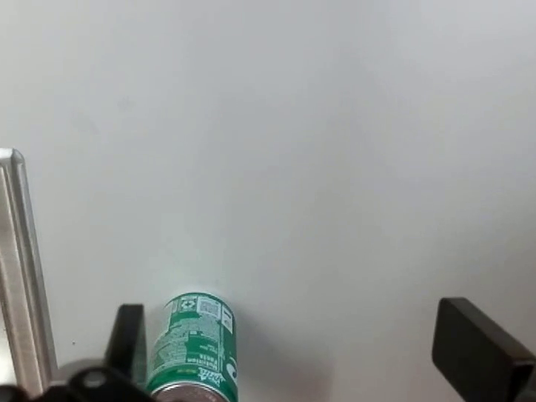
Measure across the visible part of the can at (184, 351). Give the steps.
Physical size ≈ 5.4 cm
Edge pixels: (155, 342), (237, 367)
Size in pixels = √((237 − 155)² + (367 − 342)²) = 86 px
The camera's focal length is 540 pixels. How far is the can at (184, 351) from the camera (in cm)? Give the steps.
Depth = focal length × physical size / size in pixels = 540 × 5.4 / 86 = 33.9 cm
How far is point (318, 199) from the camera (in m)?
0.356
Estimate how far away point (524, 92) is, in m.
0.319
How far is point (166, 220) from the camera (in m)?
0.369
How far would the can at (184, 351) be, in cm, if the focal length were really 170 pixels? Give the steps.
Depth = focal length × physical size / size in pixels = 170 × 5.4 / 86 = 10.7 cm
